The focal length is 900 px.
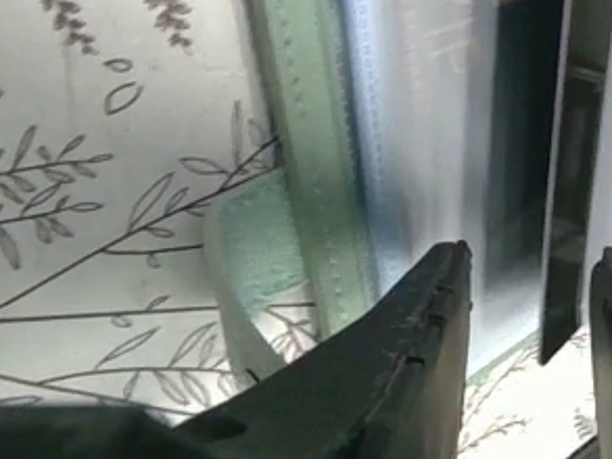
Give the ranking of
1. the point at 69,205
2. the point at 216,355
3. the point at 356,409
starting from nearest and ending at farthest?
the point at 356,409 < the point at 69,205 < the point at 216,355

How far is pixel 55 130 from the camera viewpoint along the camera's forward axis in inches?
4.73

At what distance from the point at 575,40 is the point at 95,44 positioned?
82mm

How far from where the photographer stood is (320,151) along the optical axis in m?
0.144

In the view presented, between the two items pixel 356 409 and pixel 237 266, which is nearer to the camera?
pixel 356 409

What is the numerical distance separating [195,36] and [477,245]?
7.2 cm

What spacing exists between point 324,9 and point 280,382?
6.3 cm

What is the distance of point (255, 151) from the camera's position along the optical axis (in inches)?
5.43

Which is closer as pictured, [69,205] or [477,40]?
[69,205]

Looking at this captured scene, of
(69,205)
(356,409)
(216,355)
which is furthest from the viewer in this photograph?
(216,355)

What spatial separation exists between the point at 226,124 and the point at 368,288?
0.043 meters

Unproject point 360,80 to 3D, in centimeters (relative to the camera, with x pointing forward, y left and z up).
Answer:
(14.1, -0.9, 2.3)

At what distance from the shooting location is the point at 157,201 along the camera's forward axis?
132 mm

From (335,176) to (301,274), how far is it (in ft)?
0.057

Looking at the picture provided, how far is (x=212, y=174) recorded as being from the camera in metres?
0.135

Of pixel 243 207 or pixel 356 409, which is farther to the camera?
pixel 243 207

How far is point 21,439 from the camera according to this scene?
38 millimetres

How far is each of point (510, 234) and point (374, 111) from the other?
0.155 feet

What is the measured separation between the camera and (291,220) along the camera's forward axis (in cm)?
14.6

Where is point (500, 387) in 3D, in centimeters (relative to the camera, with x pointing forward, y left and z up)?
(19.9, -4.3, -3.5)

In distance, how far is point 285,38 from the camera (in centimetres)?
13.2

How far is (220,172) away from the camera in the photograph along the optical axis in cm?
13.6

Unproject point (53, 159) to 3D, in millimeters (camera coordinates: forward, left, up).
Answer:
(122, 30, 9)
